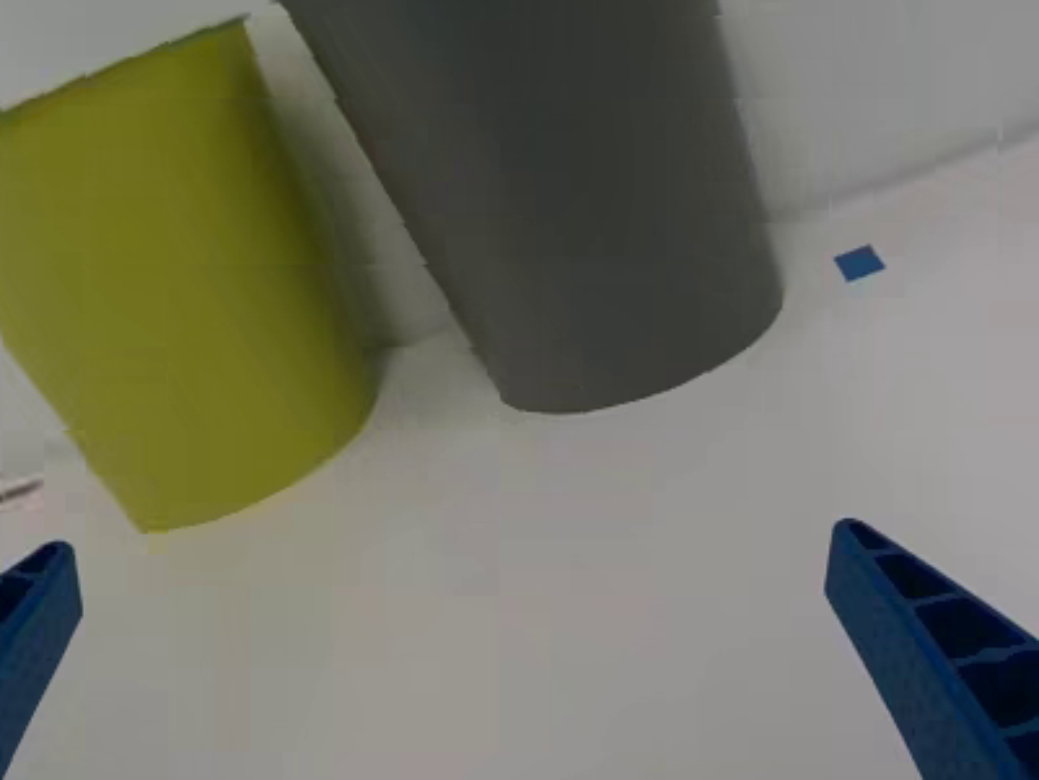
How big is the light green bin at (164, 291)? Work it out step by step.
True size ~ 22.7 cm
Edges: (63, 89), (273, 494)
Size in the image = sqrt((273 - 63)**2 + (494 - 89)**2) = 456 px
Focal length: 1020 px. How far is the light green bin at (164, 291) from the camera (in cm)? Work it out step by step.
Distance = focal length * true size / size in the image = 1020 * 22.7 / 456 = 50.8 cm
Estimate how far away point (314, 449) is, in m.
0.54
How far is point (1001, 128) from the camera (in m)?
0.59
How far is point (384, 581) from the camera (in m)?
0.41
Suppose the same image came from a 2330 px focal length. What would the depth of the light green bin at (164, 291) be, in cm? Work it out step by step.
Distance = focal length * true size / size in the image = 2330 * 22.7 / 456 = 116.0 cm
